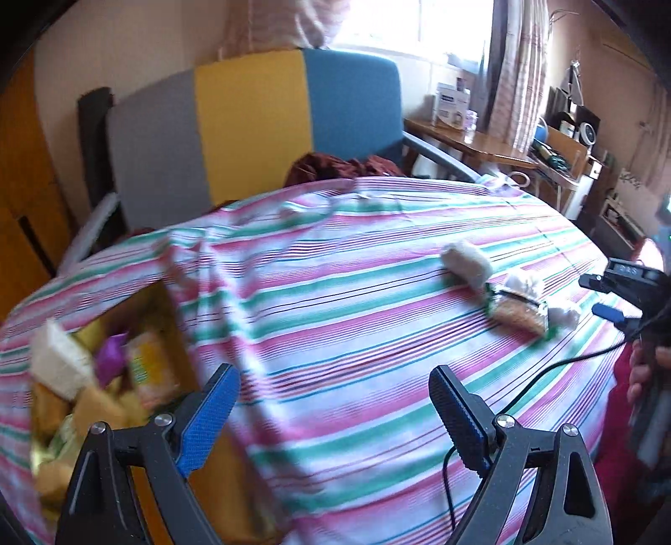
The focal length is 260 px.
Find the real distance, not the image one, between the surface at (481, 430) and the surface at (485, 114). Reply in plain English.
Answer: Just about 173.9cm.
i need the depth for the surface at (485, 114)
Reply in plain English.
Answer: Approximately 106.8cm.
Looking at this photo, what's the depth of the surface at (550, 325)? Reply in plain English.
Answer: It's about 26.3cm away.
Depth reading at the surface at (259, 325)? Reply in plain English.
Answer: It's 27.2cm away.
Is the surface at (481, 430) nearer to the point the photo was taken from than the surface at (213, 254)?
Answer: Yes
